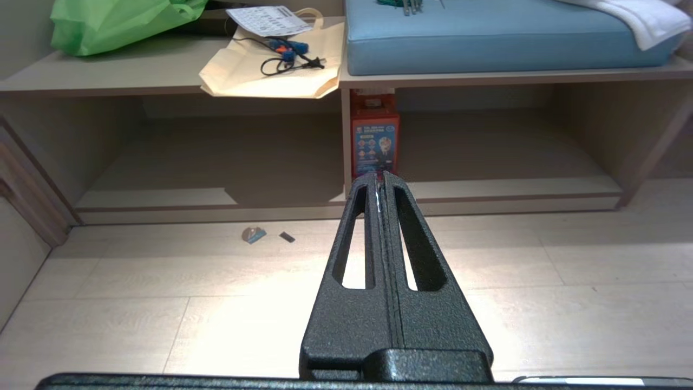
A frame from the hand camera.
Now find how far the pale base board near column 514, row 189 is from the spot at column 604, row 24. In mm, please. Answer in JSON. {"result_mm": 441}
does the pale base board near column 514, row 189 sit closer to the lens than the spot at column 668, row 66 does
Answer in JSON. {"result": false}
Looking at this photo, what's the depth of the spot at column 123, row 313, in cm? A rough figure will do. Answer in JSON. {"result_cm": 82}
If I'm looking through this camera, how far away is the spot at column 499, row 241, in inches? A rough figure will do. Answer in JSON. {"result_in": 38}
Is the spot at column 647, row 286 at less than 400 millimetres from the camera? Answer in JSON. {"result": false}
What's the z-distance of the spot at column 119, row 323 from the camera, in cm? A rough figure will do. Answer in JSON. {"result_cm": 80}
